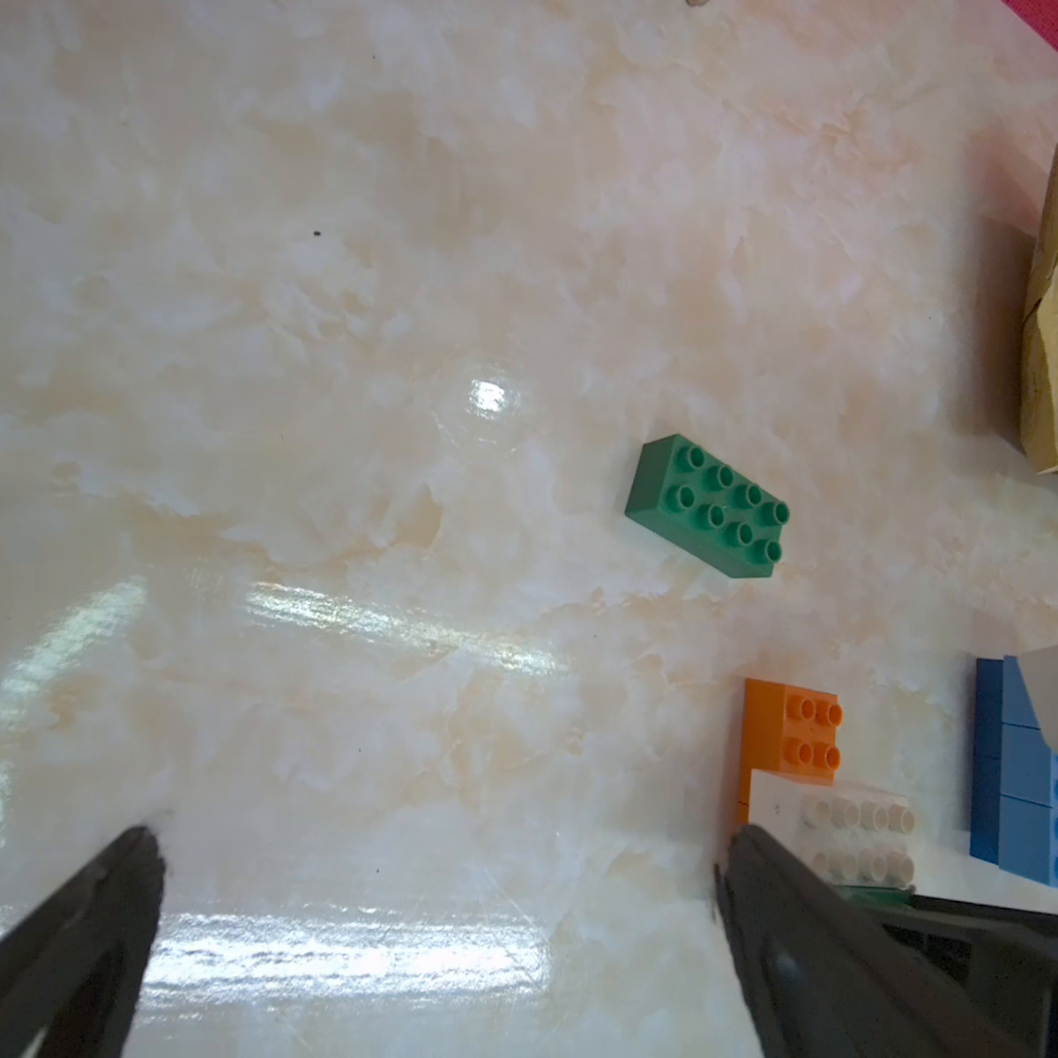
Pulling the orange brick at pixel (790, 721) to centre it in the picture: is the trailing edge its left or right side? right
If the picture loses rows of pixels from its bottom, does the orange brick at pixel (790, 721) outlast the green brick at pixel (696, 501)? no
